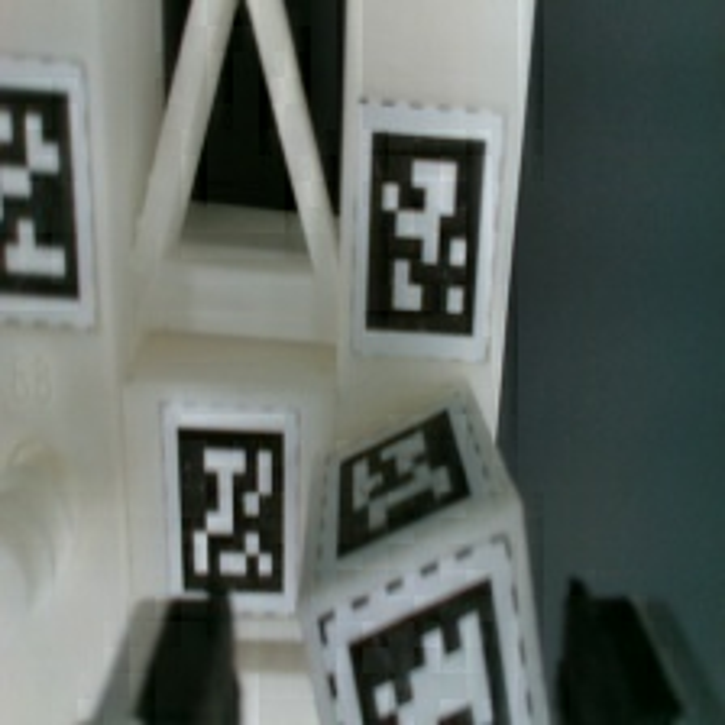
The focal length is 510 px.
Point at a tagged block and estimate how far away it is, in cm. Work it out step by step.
Location: (415, 606)
Opposite edges: (305, 585), (526, 557)
Apparent span = √((526 − 305)² + (585 − 557)²) = 223 px
Actual span ≈ 3.1 cm
Distance from the camera = focal length × actual span ÷ apparent span = 510 × 3.1 ÷ 223 = 7.1 cm
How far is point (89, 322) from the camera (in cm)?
9.2
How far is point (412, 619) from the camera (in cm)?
7.0
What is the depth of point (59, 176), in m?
0.087
